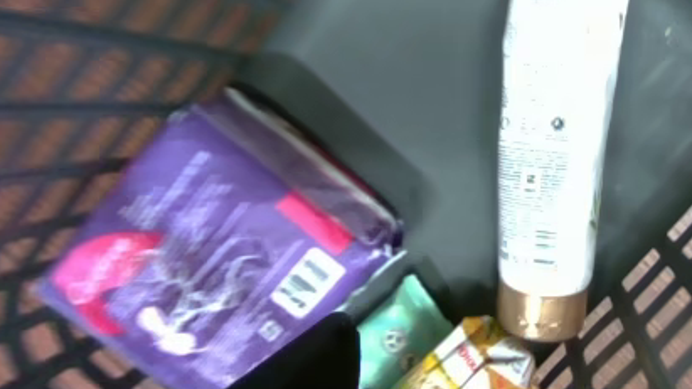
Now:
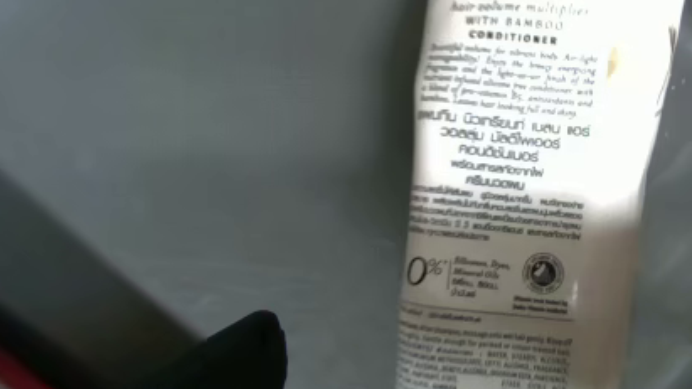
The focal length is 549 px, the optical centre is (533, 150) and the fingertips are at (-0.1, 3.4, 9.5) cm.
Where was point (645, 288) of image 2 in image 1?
[631, 149]
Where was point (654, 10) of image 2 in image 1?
[608, 4]
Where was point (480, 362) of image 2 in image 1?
[532, 162]
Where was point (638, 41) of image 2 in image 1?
[600, 22]
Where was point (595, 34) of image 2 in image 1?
[579, 20]
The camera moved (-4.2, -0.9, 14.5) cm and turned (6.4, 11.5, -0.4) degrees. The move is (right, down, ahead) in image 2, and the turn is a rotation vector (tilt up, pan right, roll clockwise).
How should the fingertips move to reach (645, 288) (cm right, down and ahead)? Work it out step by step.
In image 1: (631, 149)
Lens distortion: small
With the camera's turn undone = (631, 149) rotated by (-6.4, -11.5, 0.4) degrees = (520, 211)
Shift in x = 520 − 645 = -125 px
Pixels from centre = 520 − 533 = -13 px
Depth = (focal length × move right − pixels from centre × move ahead) / shift = (549 × (-4.2) − (-13) × 14.5) / (-125) = (-2305.8 − (-188.5)) / (-125) = -2117.3 / (-125) = 16.9 cm
Right of the camera = (x − centre x) × depth / focal length = (645 − 533) × 16.9 / 549 = 3.4 cm
Down from the camera = (y − centre y) × depth / focal length = (288 − 150) × 16.9 / 549 = 4.2 cm
From the fingertips = (right, down, depth) − fingertips = (3.4, 4.2, 16.9) − (-0.1, 3.4, 9.5) = (3.5, 0.8, 7.4) cm
Between the fingers? no
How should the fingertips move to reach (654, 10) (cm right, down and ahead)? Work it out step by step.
In image 1: (608, 4)
Lens distortion: small
With the camera's turn undone = (608, 4) rotated by (-6.4, -11.5, 0.4) degrees = (498, 69)
Shift in x = 498 − 654 = -156 px
Pixels from centre = 498 − 533 = -35 px
Depth = (focal length × move right − pixels from centre × move ahead) / shift = (549 × (-4.2) − (-35) × 14.5) / (-156) = (-2305.8 − (-507.5)) / (-156) = -1798.3 / (-156) = 11.5 cm
Right of the camera = (x − centre x) × depth / focal length = (654 − 533) × 11.5 / 549 = 2.5 cm
Down from the camera = (y − centre y) × depth / focal length = (10 − 150) × 11.5 / 549 = -2.9 cm
From the fingertips = (right, down, depth) − fingertips = (2.5, -2.9, 11.5) − (-0.1, 3.4, 9.5) = (2.6, -6.3, 2.0) cm
Between the fingers? no
